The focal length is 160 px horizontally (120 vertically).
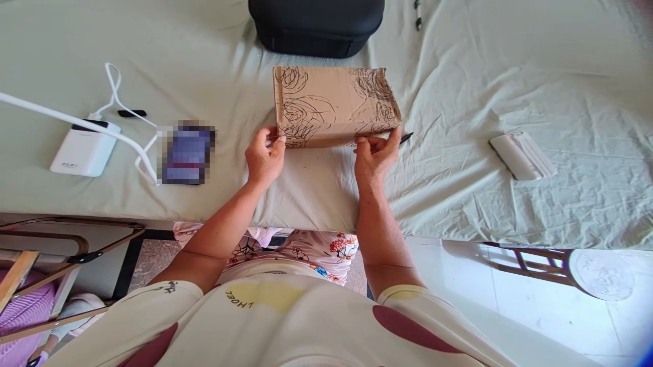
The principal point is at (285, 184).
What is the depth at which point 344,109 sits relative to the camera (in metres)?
0.260

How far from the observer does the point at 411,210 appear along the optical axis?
0.345 meters

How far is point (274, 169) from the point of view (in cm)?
27.1

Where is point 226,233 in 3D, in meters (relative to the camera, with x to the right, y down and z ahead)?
(-0.100, 0.111, 0.273)

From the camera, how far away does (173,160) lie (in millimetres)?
353

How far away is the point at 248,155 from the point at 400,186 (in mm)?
335

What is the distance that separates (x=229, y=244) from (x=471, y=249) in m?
1.520

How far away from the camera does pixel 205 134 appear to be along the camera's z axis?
36.1cm

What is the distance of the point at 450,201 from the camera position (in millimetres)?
357

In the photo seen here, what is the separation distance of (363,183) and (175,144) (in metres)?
0.403

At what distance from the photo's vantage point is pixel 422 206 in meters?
0.350

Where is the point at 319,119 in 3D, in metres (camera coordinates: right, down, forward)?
(0.052, -0.136, 0.252)

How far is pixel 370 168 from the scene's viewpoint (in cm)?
27.4

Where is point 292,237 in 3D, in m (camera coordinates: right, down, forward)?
(0.018, 0.203, 0.465)

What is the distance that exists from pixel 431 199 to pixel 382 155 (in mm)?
209

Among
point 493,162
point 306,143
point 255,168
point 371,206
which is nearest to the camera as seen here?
point 255,168

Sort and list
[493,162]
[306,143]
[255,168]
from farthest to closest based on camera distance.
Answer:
1. [493,162]
2. [306,143]
3. [255,168]

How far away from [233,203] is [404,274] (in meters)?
0.323

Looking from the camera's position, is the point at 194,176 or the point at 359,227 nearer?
the point at 359,227

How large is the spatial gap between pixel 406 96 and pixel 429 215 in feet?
1.253

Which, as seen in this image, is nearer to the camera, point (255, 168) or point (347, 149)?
point (255, 168)

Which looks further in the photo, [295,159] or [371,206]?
[295,159]

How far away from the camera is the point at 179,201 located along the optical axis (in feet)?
1.044
